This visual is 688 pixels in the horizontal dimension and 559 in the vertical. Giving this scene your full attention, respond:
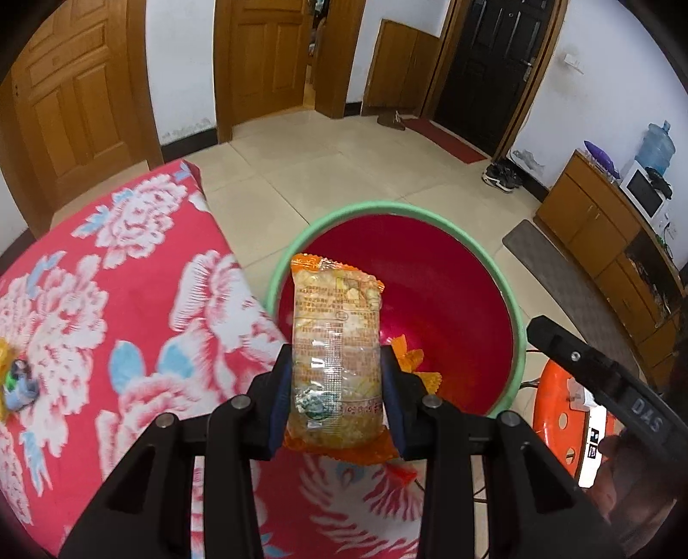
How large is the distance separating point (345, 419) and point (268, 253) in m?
0.87

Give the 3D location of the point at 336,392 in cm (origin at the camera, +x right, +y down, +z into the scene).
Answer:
(-0.2, 4.2, 9.7)

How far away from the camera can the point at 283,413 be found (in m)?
0.09

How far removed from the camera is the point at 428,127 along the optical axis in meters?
1.98

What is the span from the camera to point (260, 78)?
4.483ft

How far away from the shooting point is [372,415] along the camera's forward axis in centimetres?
9.7

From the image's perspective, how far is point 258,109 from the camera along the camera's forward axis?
1550 mm

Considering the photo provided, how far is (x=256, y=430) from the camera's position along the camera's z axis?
67 millimetres

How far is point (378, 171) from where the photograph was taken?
132.8 cm

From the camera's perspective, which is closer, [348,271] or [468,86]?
[348,271]

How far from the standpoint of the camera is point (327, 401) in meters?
0.10

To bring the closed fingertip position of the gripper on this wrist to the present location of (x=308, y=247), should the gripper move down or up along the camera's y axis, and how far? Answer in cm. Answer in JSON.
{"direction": "up", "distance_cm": 7.1}

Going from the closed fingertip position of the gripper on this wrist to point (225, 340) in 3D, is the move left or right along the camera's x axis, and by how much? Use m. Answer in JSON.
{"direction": "left", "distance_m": 0.072}

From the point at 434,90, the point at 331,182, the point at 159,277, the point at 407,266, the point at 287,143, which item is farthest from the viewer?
the point at 434,90

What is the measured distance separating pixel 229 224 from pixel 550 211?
5.879ft

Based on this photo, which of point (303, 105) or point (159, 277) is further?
point (303, 105)

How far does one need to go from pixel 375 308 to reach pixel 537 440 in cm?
9.1

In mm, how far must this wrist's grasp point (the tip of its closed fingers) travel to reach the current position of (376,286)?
38

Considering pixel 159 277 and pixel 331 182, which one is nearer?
pixel 159 277

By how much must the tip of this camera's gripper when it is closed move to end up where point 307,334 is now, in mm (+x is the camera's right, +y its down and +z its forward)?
(-14, -14, -21)

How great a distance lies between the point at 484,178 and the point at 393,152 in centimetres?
65.1

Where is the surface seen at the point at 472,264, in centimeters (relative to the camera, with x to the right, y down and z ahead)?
(14.5, -2.2, 26.8)

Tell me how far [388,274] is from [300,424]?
0.909ft

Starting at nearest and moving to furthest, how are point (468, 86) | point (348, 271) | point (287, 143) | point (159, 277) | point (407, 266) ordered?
point (348, 271)
point (159, 277)
point (407, 266)
point (287, 143)
point (468, 86)

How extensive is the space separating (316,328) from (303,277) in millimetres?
29

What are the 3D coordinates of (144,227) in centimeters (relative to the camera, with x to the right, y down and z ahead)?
(-18.7, -5.4, 19.6)

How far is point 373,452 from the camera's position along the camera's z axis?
0.09m
